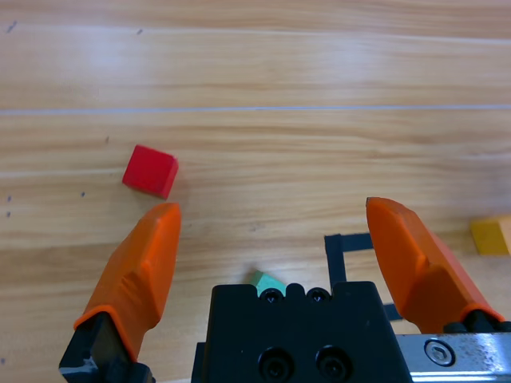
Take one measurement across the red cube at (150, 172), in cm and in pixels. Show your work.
Actual size ≈ 4.2 cm
Endpoints: (144, 192), (158, 151)
Apparent size = √((158 - 144)² + (192 - 151)²) = 43 px
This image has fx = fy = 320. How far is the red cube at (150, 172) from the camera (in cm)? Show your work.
Distance from the camera = focal length × actual size / apparent size = 320 × 4.2 / 43 = 31.3 cm
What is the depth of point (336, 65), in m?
0.38
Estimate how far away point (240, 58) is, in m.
0.36
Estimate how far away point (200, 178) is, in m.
0.34
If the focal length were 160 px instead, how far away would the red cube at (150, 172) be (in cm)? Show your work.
Distance from the camera = focal length × actual size / apparent size = 160 × 4.2 / 43 = 15.6 cm
